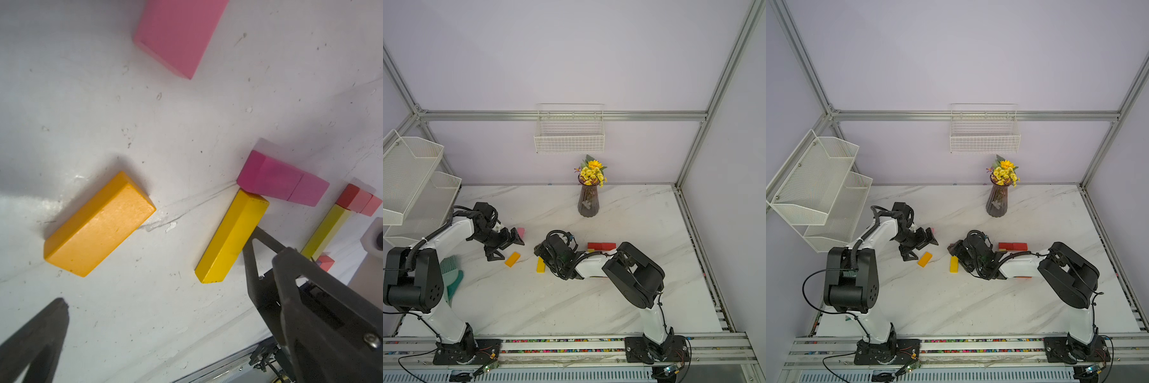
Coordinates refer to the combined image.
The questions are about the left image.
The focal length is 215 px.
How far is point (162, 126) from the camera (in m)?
0.124
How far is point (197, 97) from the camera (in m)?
0.125
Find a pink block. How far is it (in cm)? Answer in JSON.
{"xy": [179, 33], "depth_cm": 9.3}
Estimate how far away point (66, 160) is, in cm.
11.0
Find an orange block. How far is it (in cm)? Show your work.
Location: (100, 223)
Endpoints: (57, 266), (140, 189)
Span in pixels = sqrt((140 - 57)^2 + (266 - 189)^2) = 113 px
True span ≈ 6.2 cm
Depth = focal length * true span / span in pixels = 215 * 6.2 / 113 = 11.8 cm
